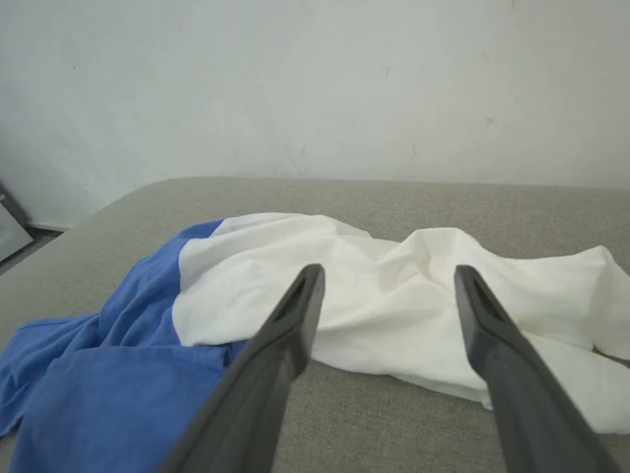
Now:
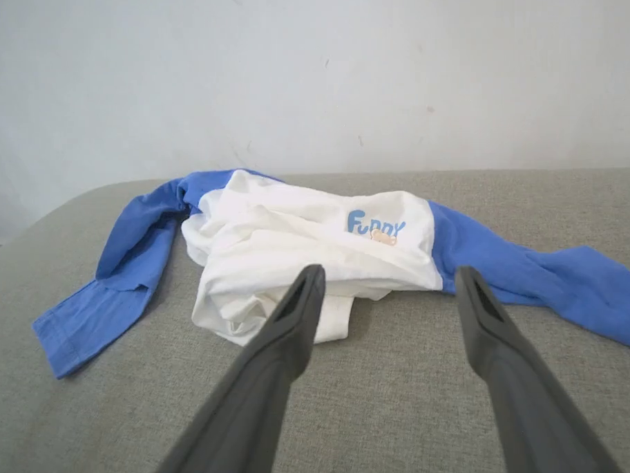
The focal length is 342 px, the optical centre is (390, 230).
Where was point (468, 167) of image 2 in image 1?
[524, 181]
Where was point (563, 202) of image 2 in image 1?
out of view
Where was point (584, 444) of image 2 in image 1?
on the gripper
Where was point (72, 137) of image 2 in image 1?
[140, 132]
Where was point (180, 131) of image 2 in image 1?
[239, 131]
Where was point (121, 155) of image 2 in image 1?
[182, 152]
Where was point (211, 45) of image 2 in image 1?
[276, 49]
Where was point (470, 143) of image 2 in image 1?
[530, 157]
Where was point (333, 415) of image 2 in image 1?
[384, 435]
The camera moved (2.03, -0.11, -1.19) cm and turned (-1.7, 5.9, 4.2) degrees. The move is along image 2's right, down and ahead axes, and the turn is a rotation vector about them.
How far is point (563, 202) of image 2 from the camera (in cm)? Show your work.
Match in image 1: out of view, so can't triangulate
Depth by eye ≈ 35.0 cm
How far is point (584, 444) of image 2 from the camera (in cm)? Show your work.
Match in image 1: it moves with the camera, so can't triangulate
Depth by eye ≈ 5.7 cm
